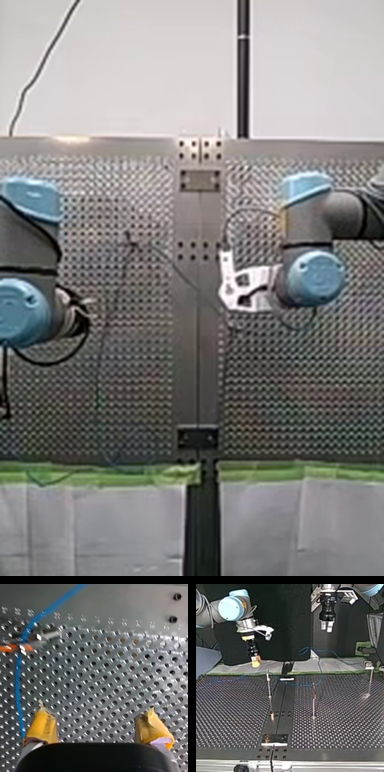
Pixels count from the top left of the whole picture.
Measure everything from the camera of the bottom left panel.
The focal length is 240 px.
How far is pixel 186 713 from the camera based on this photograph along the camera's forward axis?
37.5 centimetres

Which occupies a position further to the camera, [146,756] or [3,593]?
[3,593]

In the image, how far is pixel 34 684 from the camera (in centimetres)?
38.7

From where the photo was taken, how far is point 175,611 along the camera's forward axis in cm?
33.5

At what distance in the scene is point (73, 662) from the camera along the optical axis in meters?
0.370

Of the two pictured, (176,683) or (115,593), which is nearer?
(115,593)

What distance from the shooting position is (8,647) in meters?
0.208

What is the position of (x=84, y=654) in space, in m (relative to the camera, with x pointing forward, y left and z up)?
(0.365, 0.015, 0.036)

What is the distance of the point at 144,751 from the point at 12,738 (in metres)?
0.376

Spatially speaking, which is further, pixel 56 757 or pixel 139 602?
pixel 139 602

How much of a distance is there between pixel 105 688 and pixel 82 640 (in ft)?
0.276

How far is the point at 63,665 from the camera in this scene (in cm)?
37.3

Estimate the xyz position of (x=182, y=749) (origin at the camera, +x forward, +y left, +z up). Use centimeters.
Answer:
(39.4, -14.7, -12.0)

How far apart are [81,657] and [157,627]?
0.394ft

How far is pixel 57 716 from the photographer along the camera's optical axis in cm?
39.8

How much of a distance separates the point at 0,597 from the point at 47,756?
0.327 meters

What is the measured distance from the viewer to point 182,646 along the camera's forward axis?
0.347 meters
